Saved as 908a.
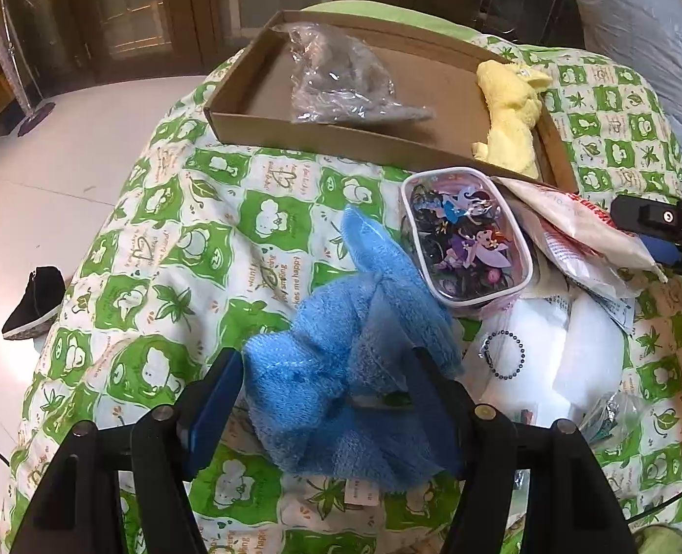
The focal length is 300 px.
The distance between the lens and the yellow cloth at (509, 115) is 0.214 meters.
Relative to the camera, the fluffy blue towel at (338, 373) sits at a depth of 0.125 meters.
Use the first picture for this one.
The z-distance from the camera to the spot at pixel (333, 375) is 0.124 meters.
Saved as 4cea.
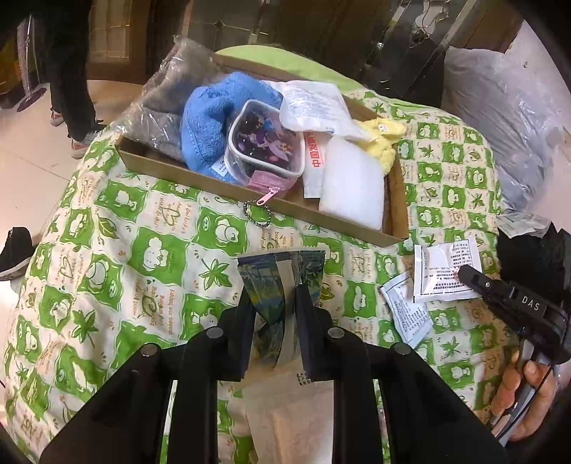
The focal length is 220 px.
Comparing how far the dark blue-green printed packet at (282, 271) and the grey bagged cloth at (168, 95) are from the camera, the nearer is the dark blue-green printed packet.
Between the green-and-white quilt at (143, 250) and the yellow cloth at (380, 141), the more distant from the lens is the yellow cloth.
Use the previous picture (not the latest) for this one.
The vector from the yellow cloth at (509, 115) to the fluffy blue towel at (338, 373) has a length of 0.259 meters.
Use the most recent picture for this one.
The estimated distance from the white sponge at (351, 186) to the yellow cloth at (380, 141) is 0.092 meters.
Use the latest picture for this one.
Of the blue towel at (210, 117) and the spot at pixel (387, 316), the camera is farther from the spot at pixel (387, 316).
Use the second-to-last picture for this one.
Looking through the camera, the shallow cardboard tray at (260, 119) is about 0.180 meters away.
